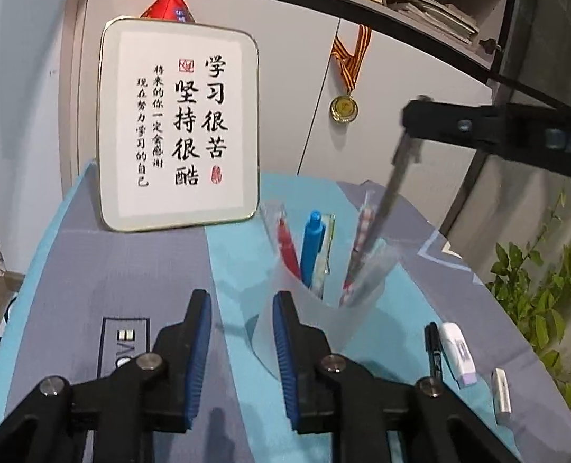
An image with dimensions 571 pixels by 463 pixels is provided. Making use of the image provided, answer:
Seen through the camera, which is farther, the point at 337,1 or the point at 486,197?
the point at 486,197

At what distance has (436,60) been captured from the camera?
664 millimetres

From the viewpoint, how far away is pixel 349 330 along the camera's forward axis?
0.20 meters

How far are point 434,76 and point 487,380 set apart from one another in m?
0.70

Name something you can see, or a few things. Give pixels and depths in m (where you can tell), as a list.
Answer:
- translucent white plastic cup (323, 312): 0.187 m
- gold-framed calligraphy sign (181, 128): 0.332 m
- blue-and-grey patterned cloth (117, 275): 0.268 m
- red-and-white patterned pen (360, 233)

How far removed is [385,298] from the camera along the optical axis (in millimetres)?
356

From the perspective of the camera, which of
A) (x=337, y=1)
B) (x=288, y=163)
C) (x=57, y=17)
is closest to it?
(x=57, y=17)

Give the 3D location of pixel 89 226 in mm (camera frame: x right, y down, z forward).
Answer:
(-212, -4, 306)

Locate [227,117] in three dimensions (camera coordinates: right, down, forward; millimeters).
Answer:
(-66, -134, 362)

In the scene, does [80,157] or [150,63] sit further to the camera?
[80,157]

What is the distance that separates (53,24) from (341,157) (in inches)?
27.60

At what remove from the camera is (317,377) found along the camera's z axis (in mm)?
77

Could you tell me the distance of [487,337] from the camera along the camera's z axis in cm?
33.8

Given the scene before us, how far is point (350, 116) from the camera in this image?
0.69 m

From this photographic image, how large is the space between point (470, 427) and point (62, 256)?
1.081 feet

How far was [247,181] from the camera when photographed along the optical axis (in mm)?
392

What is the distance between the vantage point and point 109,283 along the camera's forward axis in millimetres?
258

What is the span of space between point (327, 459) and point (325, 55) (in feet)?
2.25
